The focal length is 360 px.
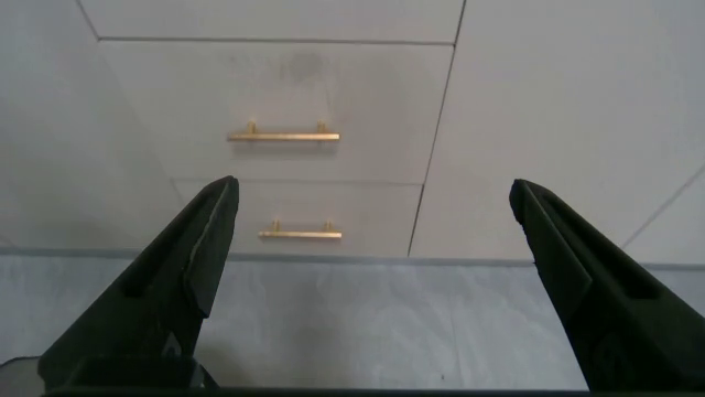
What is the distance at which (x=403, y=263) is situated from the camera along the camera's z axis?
89.0 centimetres

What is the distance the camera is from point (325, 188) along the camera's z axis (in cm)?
64.4

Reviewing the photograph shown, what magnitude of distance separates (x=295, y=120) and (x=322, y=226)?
271mm

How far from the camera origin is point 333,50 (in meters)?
0.44

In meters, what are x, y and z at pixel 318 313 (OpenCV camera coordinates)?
(-0.070, 0.259, 0.813)

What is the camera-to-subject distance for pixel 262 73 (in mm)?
464

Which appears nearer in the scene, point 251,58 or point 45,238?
point 251,58

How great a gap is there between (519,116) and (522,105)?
0.02 m

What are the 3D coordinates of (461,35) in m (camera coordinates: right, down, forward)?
(0.133, -0.195, 0.429)

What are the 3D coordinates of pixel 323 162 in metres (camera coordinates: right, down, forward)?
(-0.044, -0.059, 0.591)

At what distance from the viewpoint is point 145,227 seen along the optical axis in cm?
75.5

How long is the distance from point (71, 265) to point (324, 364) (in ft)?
2.36

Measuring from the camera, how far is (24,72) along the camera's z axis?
46.5 centimetres

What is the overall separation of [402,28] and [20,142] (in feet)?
2.00

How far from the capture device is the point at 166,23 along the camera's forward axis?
0.41 m

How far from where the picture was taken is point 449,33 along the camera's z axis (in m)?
0.43

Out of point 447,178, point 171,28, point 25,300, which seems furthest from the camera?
point 25,300

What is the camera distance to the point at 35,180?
640mm

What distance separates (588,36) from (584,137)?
0.585ft

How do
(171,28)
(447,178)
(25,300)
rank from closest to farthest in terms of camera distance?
(171,28), (447,178), (25,300)

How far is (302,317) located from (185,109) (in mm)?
510

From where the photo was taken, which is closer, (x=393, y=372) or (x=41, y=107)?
(x=41, y=107)

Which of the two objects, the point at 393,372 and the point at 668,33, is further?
the point at 393,372
